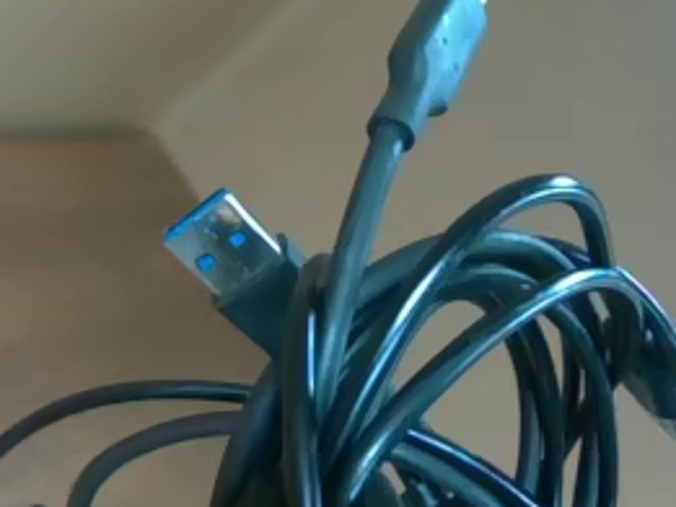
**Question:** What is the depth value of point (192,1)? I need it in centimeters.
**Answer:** About 78.2 cm.

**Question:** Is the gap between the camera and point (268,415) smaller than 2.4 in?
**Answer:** No.

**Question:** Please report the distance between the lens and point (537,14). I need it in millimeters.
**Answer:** About 815 mm.

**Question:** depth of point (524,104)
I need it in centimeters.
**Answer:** About 82.9 cm.

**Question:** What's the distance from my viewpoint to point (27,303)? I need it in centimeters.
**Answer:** About 67.1 cm.

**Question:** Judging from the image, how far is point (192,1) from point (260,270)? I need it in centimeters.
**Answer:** About 69.6 cm.

